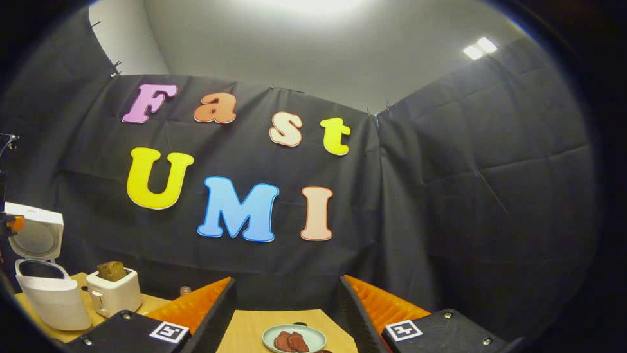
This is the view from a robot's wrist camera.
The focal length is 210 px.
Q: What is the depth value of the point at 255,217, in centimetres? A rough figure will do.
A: I'd estimate 89 cm.
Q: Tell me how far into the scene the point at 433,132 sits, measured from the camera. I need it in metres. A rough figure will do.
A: Somewhere near 0.99 m.
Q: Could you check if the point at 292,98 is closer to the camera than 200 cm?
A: yes
